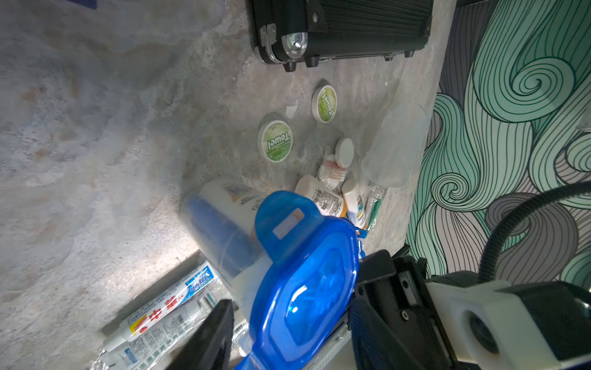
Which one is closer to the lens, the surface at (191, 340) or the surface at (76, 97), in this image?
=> The surface at (191, 340).
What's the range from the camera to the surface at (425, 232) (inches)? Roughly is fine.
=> 30 inches.
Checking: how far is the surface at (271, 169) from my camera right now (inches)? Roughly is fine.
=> 10 inches.
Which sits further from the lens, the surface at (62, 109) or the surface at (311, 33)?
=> The surface at (311, 33).
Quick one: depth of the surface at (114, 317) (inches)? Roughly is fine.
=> 7 inches.
